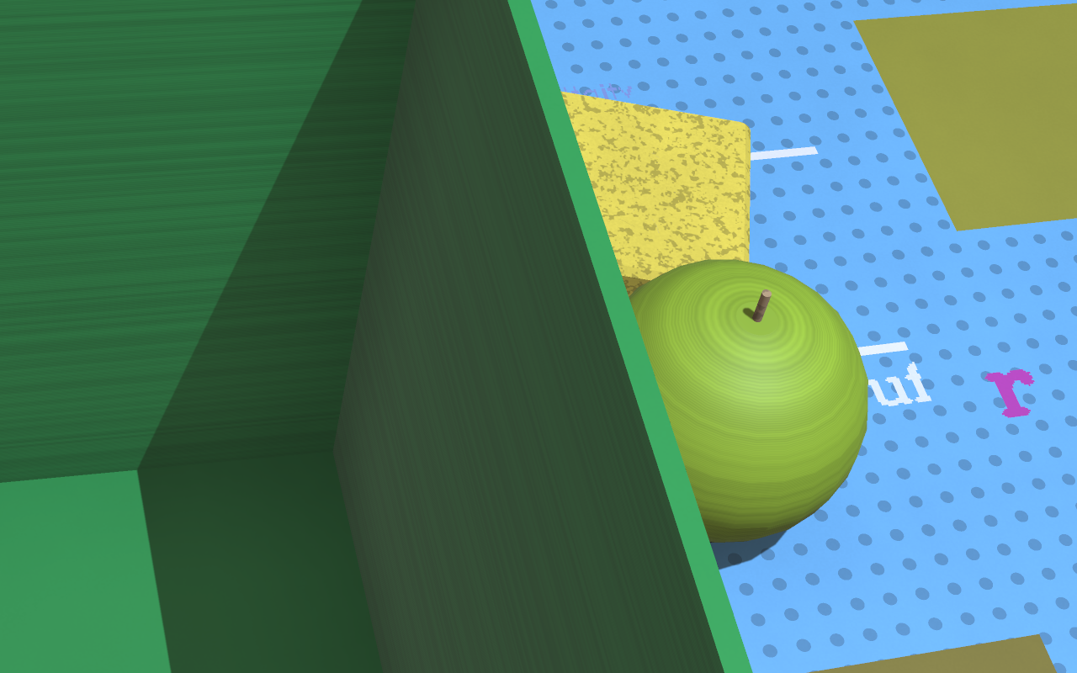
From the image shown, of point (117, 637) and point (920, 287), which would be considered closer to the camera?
point (117, 637)

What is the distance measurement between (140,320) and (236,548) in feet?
0.239

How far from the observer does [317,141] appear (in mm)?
550

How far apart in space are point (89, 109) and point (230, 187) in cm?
4.3

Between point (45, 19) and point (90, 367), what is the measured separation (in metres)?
0.120

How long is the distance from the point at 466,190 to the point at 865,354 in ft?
0.801

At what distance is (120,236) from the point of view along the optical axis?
1.837 feet

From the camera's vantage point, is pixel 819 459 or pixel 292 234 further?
pixel 819 459

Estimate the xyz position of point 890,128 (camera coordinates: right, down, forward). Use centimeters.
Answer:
(11.2, -6.6, 77.0)

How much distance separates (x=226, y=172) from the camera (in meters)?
0.551

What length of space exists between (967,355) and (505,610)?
10.49 inches

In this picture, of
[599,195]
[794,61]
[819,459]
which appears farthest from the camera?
[794,61]

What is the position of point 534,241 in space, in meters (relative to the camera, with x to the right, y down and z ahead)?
(-0.001, -0.018, 0.449)

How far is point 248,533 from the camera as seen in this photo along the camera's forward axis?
2.062 feet

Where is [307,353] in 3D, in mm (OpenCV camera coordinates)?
(-59, 4, 612)

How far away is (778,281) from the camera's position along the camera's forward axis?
24.79 inches

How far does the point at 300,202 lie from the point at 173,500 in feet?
0.350

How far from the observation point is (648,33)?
77.8cm

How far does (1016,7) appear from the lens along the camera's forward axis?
32.18 inches

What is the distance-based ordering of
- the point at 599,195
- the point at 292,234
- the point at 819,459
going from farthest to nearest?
the point at 599,195
the point at 819,459
the point at 292,234

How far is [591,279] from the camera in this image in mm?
417

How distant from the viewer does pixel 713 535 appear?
629mm
